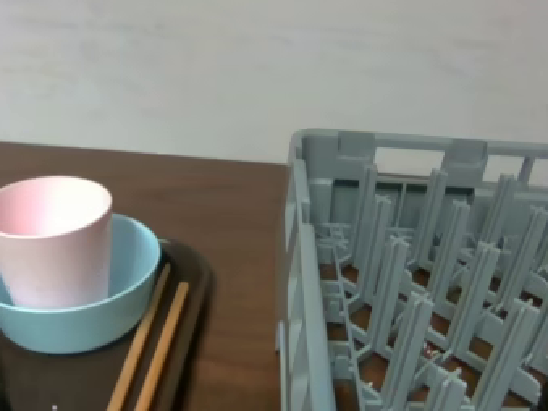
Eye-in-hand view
### What's the extra depth of pixel (235, 149) beyond pixel (50, 305)? Roughly is fine.
12 inches.

### So how far away from us is pixel (70, 395) in this picture? Roughly is fine.
12 inches.

### From this vantage point, how far off is pixel (60, 115)? Roughly is fine.
24 inches.

### Find the distance between pixel (149, 219) and the camera. Roughly is fine.
19 inches.

### Depth of pixel (398, 377) from the viewer? Roughly is fine.
11 inches.

